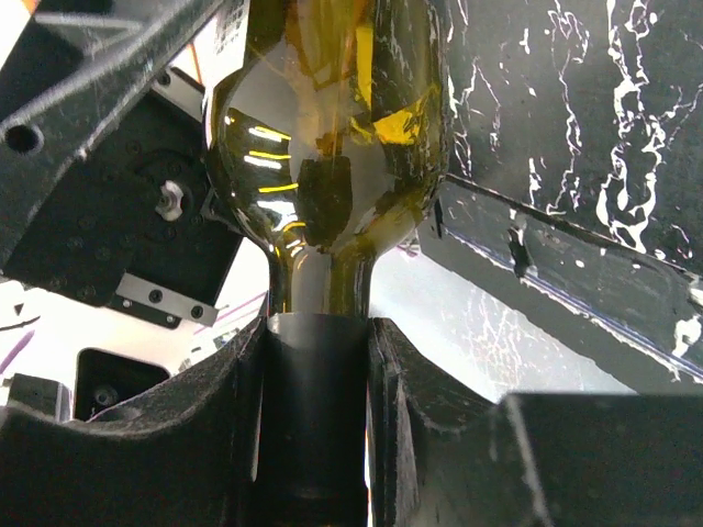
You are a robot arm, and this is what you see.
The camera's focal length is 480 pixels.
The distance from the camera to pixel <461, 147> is 0.452 m.
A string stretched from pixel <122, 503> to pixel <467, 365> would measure 0.642 m.
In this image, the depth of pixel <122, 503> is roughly 0.052 m.
